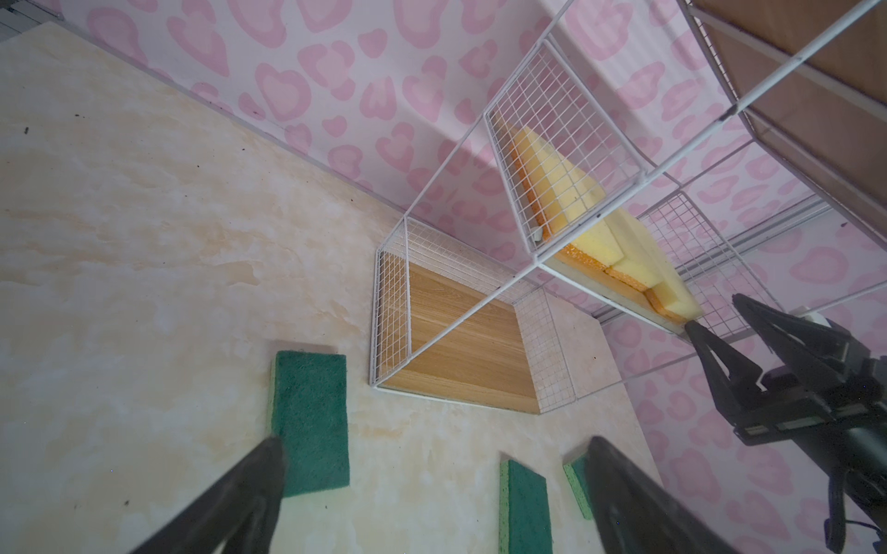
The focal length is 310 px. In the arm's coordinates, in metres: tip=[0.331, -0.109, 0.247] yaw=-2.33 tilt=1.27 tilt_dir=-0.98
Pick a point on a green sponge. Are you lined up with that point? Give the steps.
Green sponge: pixel (306, 412)
Where the gripper would land if lowered straight down: (242, 529)
Error right in the picture ~ 0.020 m
Error up in the picture ~ 0.080 m
Picture right, in the arm's axes = (cos(yaw), sin(yaw)) = (cos(-2.33), sin(-2.33)) = (-0.688, -0.725)
Picture up, in the arm's axes = (-sin(yaw), cos(yaw)) = (0.725, -0.688)
Move = error right * picture right + error up * picture up = 0.020 * (-0.688, -0.725) + 0.080 * (0.725, -0.688) = (0.044, -0.070) m
Goal = tip + move = (0.331, -0.109) + (0.044, -0.070) = (0.375, -0.179) m
Distance to move = sqrt(0.044**2 + (-0.070)**2) = 0.083 m
Lined up (within 0.02 m)? 0.083 >= 0.02, so no
